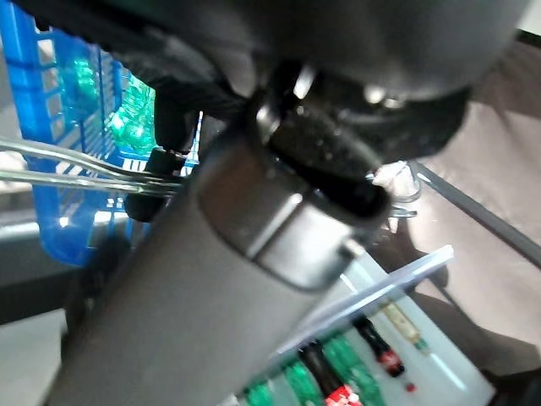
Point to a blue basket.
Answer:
(34, 161)

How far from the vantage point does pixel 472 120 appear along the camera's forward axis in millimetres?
904
